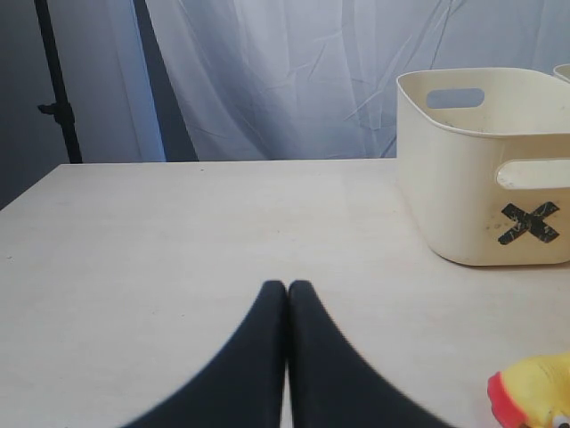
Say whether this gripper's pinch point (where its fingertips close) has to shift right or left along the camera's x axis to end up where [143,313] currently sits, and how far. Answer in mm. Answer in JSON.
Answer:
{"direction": "left", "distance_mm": 129}

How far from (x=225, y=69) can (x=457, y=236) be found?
23.20 inches

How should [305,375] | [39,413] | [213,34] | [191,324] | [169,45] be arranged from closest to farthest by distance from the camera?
[305,375] < [39,413] < [191,324] < [213,34] < [169,45]

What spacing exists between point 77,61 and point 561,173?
95.1 cm

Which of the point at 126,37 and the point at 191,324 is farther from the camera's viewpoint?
the point at 126,37

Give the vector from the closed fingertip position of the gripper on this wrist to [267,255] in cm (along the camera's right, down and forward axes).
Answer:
(-1.9, 3.4, 35.1)

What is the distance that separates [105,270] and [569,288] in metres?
0.450

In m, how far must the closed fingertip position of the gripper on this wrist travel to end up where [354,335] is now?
0.265

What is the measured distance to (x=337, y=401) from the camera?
6.5 cm

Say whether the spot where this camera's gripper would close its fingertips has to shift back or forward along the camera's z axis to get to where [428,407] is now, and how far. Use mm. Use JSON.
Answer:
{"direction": "forward", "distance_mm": 184}

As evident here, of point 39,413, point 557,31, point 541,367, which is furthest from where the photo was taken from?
point 557,31

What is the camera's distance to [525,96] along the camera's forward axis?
0.545 m

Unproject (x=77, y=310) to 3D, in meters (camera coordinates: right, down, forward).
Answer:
(-0.191, 0.108, 0.412)

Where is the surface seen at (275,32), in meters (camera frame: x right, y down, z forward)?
(-0.014, -0.281, 0.767)

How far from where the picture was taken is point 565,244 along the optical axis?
41.2 centimetres

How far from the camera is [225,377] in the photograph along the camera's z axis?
7.2 cm

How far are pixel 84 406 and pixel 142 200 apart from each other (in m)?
0.322

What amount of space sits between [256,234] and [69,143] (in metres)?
0.497

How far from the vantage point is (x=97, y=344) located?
0.372 metres

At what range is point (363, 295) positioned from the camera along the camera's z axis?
1.335 feet

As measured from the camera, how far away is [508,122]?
0.567m

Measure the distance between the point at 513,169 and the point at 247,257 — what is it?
0.380 metres

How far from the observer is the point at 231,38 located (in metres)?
0.809

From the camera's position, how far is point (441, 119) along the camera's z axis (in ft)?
1.957

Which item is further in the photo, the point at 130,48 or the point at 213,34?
the point at 130,48

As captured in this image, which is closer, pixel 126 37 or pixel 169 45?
pixel 169 45

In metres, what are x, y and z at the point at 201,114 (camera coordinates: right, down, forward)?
(-0.178, -0.173, 0.955)
